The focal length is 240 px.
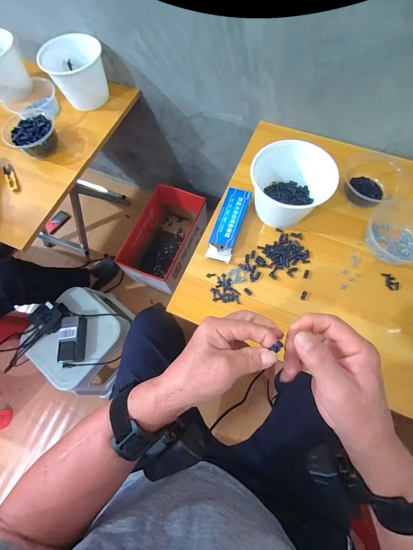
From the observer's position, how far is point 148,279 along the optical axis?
989mm

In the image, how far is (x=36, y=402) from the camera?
0.98 m

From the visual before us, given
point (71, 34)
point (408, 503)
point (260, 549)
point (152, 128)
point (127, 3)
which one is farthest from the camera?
point (152, 128)

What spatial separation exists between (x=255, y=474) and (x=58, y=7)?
119.2cm

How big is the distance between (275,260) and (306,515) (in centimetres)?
44.2

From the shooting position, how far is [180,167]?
984 millimetres

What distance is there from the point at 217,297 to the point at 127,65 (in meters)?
0.73

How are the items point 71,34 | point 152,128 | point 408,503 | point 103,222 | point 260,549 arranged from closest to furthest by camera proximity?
point 408,503 < point 260,549 < point 71,34 < point 152,128 < point 103,222

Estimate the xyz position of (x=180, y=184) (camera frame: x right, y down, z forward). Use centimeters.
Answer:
(-11.4, -40.2, 106.6)

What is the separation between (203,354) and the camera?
23.5cm

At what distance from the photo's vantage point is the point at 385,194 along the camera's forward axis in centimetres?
56.3

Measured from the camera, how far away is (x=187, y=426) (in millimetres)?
467

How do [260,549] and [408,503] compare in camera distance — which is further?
[260,549]

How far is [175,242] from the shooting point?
1145 millimetres

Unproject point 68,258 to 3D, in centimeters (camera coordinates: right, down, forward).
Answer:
(-67.5, -8.0, 117.9)

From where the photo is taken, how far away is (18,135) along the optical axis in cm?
66.2

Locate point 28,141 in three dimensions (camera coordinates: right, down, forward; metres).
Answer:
(-0.486, -0.364, 0.658)

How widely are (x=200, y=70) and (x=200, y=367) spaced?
0.74m

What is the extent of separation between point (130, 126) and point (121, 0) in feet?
1.26

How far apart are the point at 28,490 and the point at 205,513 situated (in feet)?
0.61

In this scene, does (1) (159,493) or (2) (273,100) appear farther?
(2) (273,100)

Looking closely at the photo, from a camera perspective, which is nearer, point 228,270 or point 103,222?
point 228,270

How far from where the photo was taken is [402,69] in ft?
1.56
